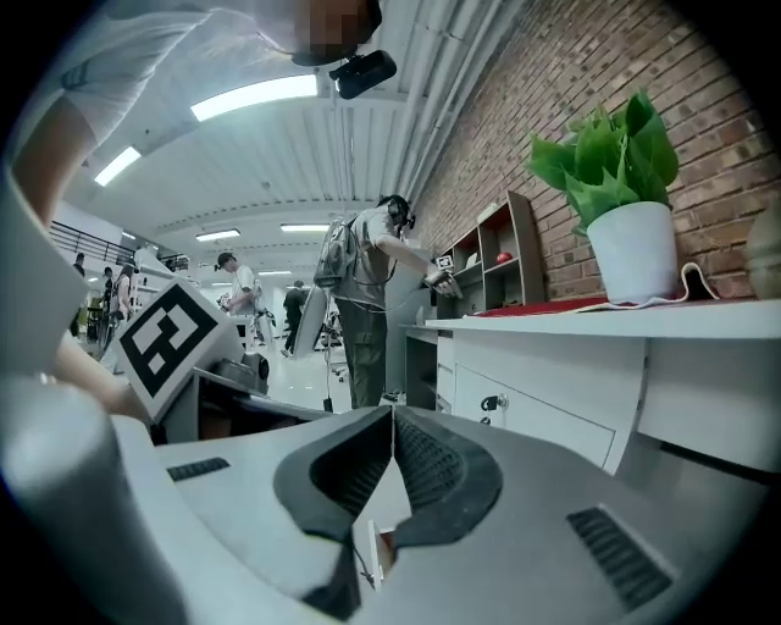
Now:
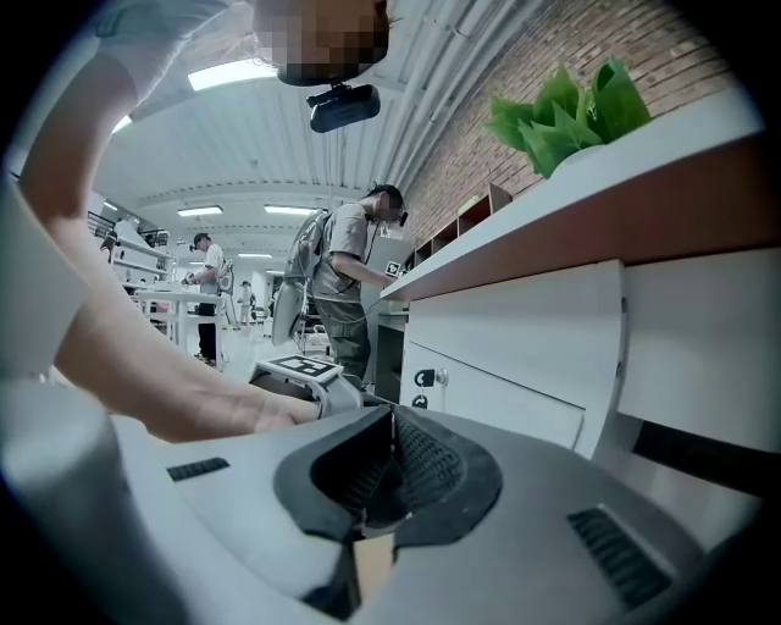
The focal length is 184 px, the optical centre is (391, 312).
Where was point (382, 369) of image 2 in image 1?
[412, 378]
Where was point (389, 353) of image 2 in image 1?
[419, 363]
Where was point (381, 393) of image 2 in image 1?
[412, 402]
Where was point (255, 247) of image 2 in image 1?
[274, 265]
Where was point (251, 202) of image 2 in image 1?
[267, 222]
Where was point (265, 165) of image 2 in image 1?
[277, 186]
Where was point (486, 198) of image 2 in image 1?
[505, 206]
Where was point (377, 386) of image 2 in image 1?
[408, 395]
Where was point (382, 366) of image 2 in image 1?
[412, 376]
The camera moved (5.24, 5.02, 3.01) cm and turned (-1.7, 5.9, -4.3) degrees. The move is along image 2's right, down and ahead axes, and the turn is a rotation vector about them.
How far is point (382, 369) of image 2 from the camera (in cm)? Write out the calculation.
Match in image 1: (412, 378)
Lens distortion: small
Without the rotation = (412, 378) rotated by (1.7, -5.9, 4.3) degrees = (388, 372)
Parallax in x = 388 - 382 = 6 px, too small to triangulate
Depth by eye: about 140.7 cm
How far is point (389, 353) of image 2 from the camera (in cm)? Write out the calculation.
Match in image 1: (419, 363)
Lens distortion: small
Without the rotation = (419, 363) rotated by (1.7, -5.9, 4.3) degrees = (396, 358)
Parallax in x = 396 - 389 = 7 px, too small to triangulate
Depth by eye: about 142.1 cm
